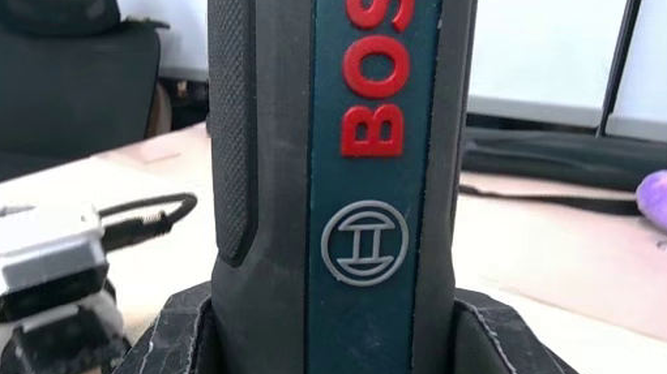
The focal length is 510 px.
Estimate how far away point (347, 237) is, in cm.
6.6
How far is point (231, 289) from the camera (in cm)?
7.2
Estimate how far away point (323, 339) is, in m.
0.07
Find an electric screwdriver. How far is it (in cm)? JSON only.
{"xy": [340, 30], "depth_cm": 6.1}
